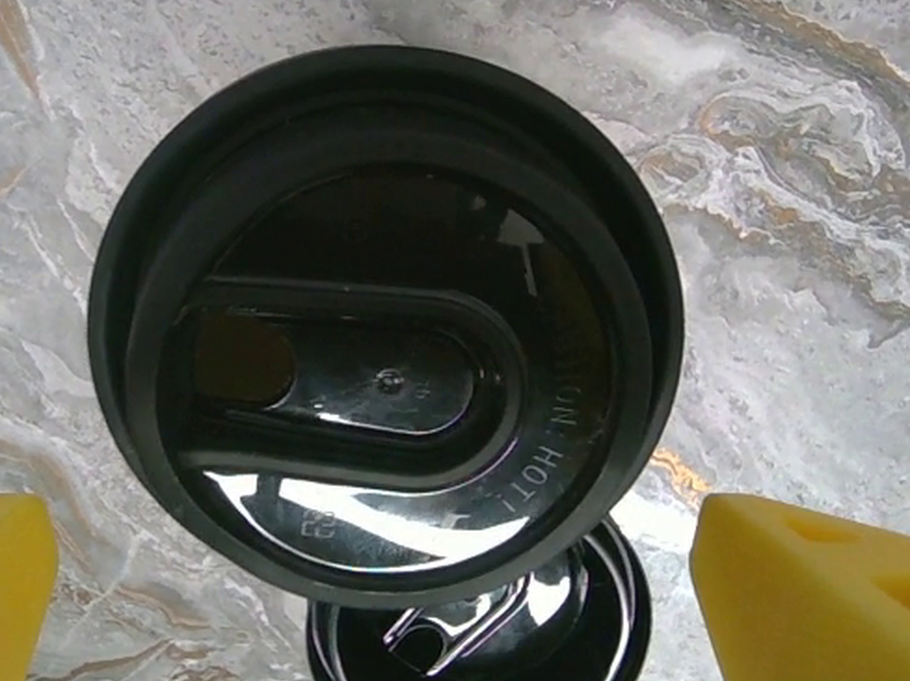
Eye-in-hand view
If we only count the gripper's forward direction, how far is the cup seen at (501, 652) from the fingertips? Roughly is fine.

0.07m

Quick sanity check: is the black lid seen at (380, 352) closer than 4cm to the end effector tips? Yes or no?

yes

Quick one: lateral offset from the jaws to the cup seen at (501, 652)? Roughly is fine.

right: 0.04m

